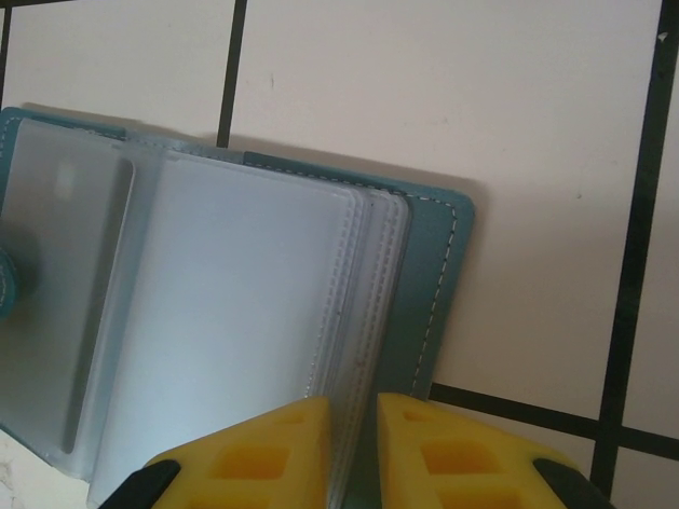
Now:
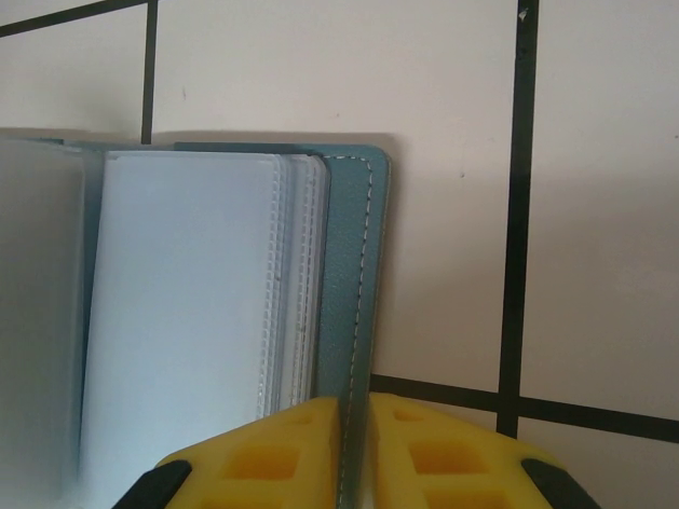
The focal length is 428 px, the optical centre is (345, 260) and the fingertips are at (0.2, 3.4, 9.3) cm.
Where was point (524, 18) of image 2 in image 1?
[663, 40]
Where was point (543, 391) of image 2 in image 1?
[647, 423]
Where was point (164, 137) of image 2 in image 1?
[236, 142]
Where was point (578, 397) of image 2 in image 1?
out of view
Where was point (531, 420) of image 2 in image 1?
[633, 451]
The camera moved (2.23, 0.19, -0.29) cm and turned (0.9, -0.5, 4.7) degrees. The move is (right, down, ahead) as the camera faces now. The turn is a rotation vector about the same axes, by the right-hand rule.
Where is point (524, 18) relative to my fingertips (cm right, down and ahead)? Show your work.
Same point in image 1: (663, 40)
Lens distortion: small
Corrected for the turn = (663, 40) rotated by (-0.9, 0.5, -4.7) degrees = (647, 22)
Shift in x = 647 − 524 = 123 px
Pixels from centre = 647 − 345 = 302 px
Depth = (focal length × move right − pixels from centre × move ahead) / shift = (428 × 2.23 − 302 × (-0.29)) / 123 = (954.44 − (-87.58)) / 123 = 1042.02 / 123 = 8.5 cm
Right of the camera = (x − centre x) × depth / focal length = (524 − 345) × 8.5 / 428 = 3.6 cm
Down from the camera = (y − centre y) × depth / focal length = (18 − 260) × 8.5 / 428 = -4.8 cm
From the fingertips = (right, down, depth) − fingertips = (3.6, -4.8, 8.5) − (0.2, 3.4, 9.3) = (3.4, -8.2, -0.8) cm
Between the fingers? no
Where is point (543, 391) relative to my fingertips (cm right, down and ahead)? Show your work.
Same point in image 1: (647, 423)
Lens distortion: small
Corrected for the turn = (647, 423) rotated by (-0.9, 0.5, -4.7) degrees = (667, 406)
Shift in x = 667 − 543 = 124 px
Pixels from centre = 667 − 345 = 322 px
Depth = (focal length × move right − pixels from centre × move ahead) / shift = (428 × 2.23 − 322 × (-0.29)) / 124 = (954.44 − (-93.38)) / 124 = 1047.82 / 124 = 8.5 cm
Right of the camera = (x − centre x) × depth / focal length = (543 − 345) × 8.5 / 428 = 3.9 cm
Down from the camera = (y − centre y) × depth / focal length = (391 − 260) × 8.5 / 428 = 2.6 cm
From the fingertips = (right, down, depth) − fingertips = (3.9, 2.6, 8.5) − (0.2, 3.4, 9.3) = (3.7, -0.8, -0.8) cm
Between the fingers? maybe
